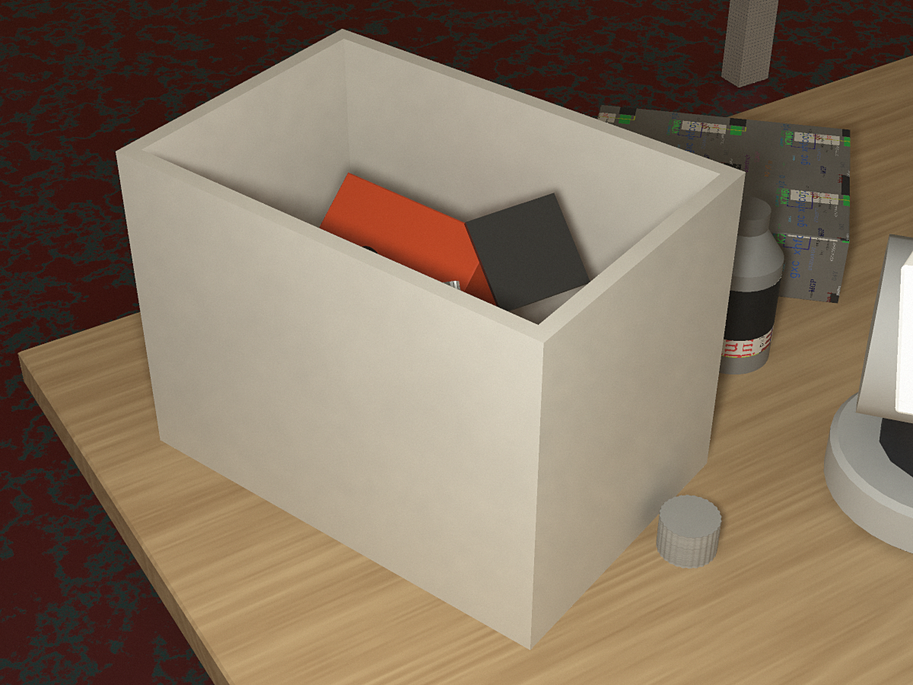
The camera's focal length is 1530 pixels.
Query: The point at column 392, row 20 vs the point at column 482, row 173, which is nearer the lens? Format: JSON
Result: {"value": "point at column 482, row 173"}
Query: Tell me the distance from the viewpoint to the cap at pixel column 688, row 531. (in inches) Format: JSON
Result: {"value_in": 36}
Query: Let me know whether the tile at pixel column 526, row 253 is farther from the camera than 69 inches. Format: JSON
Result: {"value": false}
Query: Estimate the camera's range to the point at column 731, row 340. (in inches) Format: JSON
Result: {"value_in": 42}
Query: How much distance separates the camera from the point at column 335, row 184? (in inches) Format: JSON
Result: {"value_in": 41}
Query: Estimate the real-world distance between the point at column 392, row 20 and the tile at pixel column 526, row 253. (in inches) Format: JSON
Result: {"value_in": 105}
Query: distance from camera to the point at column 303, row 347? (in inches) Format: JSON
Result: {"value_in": 34}
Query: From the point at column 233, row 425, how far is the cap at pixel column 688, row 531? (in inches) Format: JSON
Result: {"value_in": 11}
